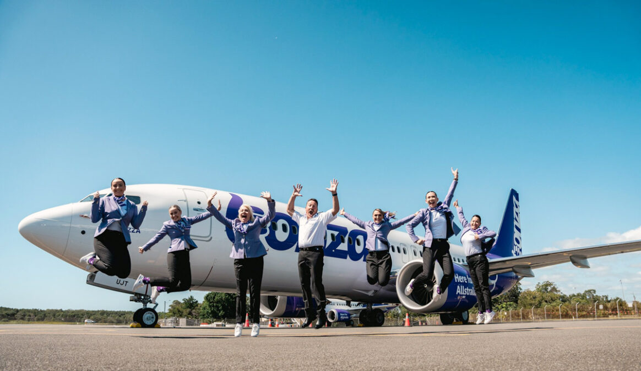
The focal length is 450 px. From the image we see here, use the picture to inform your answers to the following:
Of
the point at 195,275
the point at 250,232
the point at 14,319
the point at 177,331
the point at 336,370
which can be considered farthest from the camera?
the point at 14,319

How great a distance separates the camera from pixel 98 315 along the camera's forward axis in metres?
50.9

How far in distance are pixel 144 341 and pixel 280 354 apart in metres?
1.91

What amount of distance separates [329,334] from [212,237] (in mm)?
3597

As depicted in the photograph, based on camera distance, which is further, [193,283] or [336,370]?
[193,283]

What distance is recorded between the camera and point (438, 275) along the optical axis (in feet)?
28.1

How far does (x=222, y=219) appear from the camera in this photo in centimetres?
612

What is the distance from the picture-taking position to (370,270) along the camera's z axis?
6.99 m

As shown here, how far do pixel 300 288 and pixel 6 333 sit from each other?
584 cm

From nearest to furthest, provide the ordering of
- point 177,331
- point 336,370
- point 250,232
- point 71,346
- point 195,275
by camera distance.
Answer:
1. point 336,370
2. point 71,346
3. point 250,232
4. point 177,331
5. point 195,275

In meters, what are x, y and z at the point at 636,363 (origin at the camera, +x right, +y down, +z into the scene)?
(1.52, 0.86, 2.17)

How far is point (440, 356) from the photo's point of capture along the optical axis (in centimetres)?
268

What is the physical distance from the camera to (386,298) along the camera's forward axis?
12.1m

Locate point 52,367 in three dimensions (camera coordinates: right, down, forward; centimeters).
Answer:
(-124, 85, 208)

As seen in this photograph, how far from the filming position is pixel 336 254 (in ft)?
34.9

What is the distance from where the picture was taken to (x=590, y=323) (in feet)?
28.7

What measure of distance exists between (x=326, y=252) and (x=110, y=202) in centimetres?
574

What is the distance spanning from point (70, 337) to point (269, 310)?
7.91 metres

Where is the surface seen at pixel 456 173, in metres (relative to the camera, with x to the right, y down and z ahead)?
(2.17, -0.19, 7.18)

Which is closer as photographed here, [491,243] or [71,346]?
[71,346]

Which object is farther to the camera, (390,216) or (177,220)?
(390,216)

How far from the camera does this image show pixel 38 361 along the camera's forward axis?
2346 millimetres

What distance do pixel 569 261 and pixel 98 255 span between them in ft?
36.9
